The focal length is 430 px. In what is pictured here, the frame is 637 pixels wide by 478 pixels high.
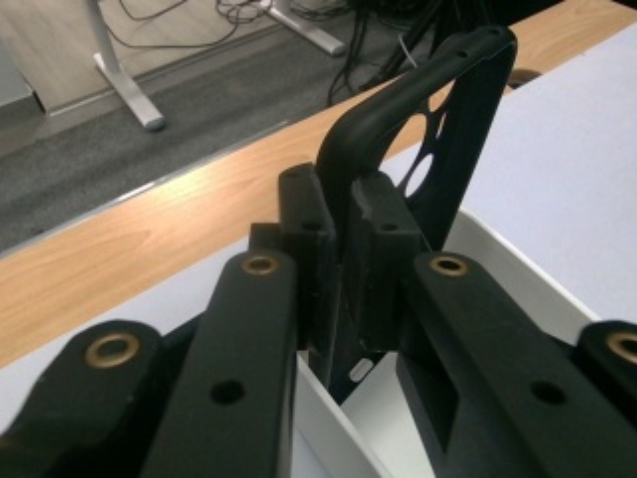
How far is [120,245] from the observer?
303mm

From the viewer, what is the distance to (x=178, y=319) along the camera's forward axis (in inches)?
9.70

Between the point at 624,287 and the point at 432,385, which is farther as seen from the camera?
the point at 624,287

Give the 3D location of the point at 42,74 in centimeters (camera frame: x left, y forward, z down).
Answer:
(101.2, 153.3, -60.3)

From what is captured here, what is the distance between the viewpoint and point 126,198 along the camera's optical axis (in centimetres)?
118.5

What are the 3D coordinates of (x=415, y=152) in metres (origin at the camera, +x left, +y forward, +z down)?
(-0.076, 0.344, -0.068)

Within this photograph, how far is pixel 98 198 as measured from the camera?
1.183 m

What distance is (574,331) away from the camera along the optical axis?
0.527 ft

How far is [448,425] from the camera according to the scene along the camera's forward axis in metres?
0.074

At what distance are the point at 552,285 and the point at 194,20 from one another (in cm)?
202.8

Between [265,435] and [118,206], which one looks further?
[118,206]

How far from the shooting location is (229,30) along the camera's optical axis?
5.907 feet

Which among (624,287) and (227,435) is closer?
(227,435)

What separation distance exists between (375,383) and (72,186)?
49.02 inches

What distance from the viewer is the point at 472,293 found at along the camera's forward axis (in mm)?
74

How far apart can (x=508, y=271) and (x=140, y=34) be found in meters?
1.960

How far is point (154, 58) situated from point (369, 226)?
1.814m
